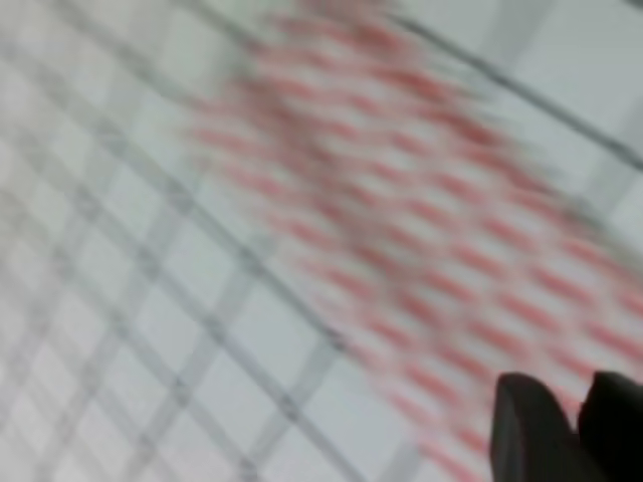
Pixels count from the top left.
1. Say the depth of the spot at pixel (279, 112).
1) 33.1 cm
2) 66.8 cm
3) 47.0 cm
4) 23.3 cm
4
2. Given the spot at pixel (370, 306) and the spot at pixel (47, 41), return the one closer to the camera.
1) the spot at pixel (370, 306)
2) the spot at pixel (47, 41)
1
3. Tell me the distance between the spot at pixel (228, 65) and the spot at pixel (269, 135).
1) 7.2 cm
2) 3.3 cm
2
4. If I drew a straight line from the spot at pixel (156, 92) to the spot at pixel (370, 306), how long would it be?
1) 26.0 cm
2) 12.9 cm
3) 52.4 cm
2
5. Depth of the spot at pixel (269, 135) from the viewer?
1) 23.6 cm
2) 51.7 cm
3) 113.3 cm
1
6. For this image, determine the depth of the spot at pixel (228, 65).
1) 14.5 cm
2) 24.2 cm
2
